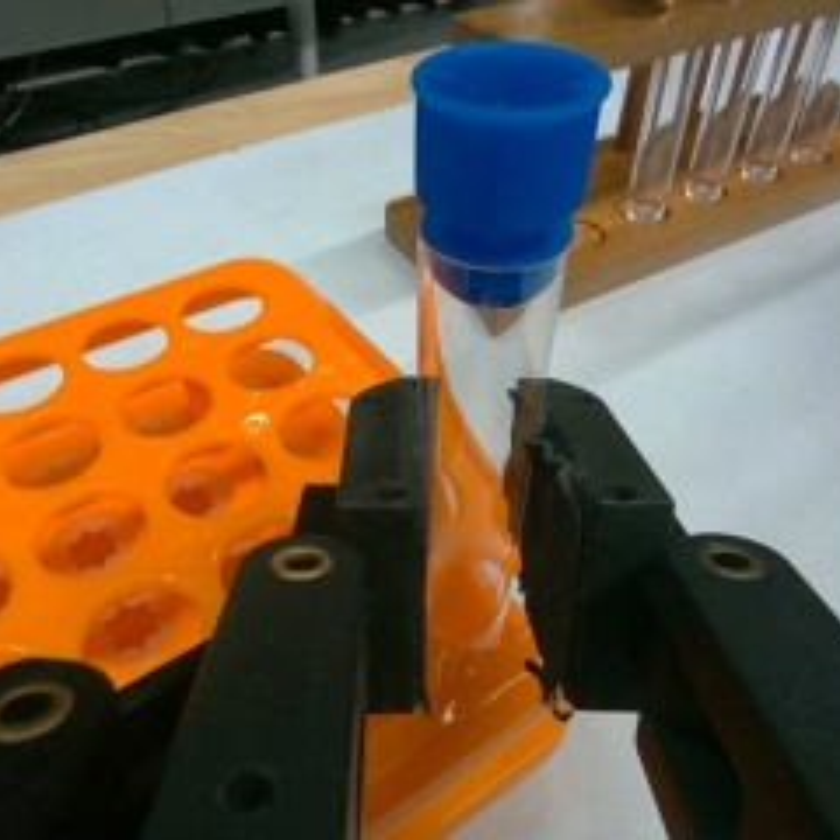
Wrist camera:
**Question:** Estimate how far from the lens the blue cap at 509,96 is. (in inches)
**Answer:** The blue cap at 509,96 sits about 2.2 inches away.

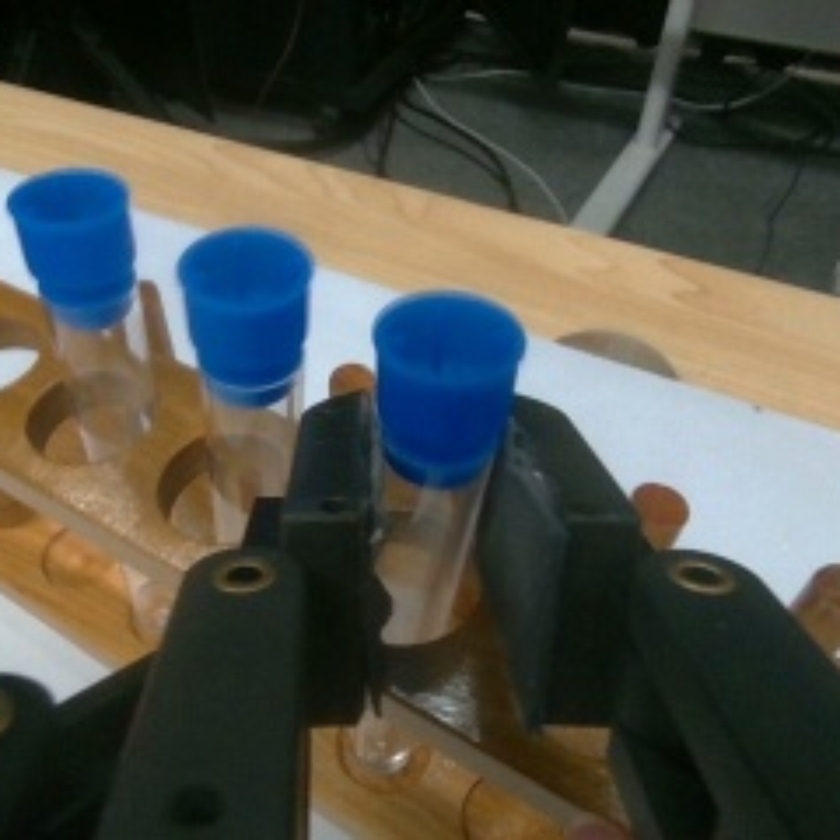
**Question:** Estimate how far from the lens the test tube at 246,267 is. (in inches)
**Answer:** The test tube at 246,267 sits about 3.6 inches away.

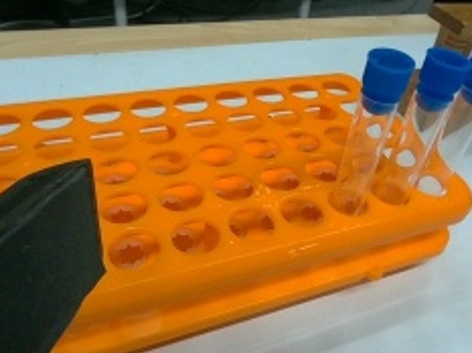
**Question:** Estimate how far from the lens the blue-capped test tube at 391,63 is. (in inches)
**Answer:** The blue-capped test tube at 391,63 sits about 6.0 inches away.

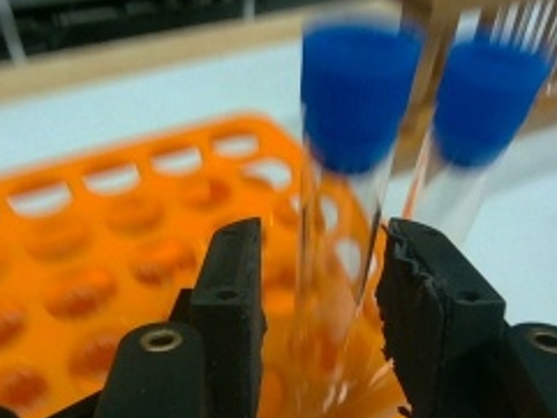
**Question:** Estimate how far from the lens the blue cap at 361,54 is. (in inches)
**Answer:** The blue cap at 361,54 sits about 2.4 inches away.

